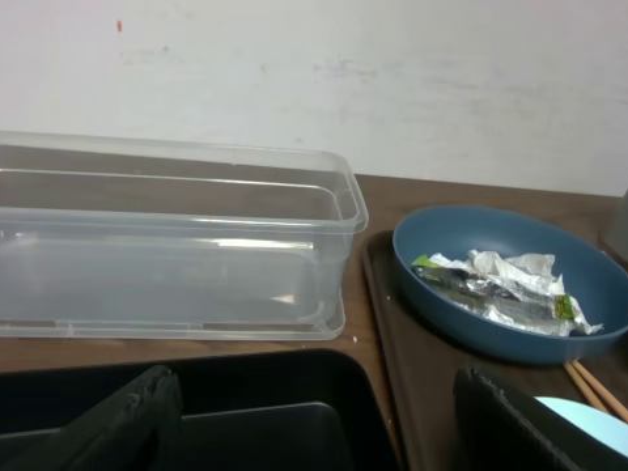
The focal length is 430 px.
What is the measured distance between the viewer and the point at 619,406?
0.957 ft

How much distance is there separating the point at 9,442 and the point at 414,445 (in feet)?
0.762

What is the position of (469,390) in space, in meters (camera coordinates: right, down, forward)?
(0.031, 0.031, 0.084)

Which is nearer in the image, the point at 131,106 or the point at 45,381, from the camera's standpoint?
the point at 45,381

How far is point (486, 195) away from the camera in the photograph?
596 mm

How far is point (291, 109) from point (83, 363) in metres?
0.387

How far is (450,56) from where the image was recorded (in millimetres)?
531

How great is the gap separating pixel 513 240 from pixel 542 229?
28 millimetres

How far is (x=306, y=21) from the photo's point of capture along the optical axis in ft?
1.639

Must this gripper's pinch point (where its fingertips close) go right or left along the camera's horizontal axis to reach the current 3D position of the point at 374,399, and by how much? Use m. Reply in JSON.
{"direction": "right", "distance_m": 0.035}

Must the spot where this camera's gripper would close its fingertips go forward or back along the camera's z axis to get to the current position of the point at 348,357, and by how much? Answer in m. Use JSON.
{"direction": "forward", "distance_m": 0.165}

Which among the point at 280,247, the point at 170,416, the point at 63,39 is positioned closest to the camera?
the point at 170,416

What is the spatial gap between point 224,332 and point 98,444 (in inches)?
10.33

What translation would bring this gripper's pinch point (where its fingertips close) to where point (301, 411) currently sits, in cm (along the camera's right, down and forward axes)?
(-0.7, 7.9, 17.7)

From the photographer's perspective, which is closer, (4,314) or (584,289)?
(4,314)

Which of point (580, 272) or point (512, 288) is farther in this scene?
point (580, 272)

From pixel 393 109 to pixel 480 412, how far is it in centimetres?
52.9

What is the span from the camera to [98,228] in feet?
0.867

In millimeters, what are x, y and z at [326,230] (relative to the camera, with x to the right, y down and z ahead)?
(8, -3, 279)

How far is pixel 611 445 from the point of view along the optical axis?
23.2 centimetres

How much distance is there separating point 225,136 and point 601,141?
53.1cm

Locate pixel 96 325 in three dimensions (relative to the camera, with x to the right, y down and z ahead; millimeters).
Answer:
(-160, 66, 310)

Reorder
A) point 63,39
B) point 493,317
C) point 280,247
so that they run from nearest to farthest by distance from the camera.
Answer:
point 280,247 → point 493,317 → point 63,39

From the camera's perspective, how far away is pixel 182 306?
1.021ft

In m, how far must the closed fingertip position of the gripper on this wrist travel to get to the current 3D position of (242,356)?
0.170

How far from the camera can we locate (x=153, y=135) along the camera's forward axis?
558 mm

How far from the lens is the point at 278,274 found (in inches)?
11.96
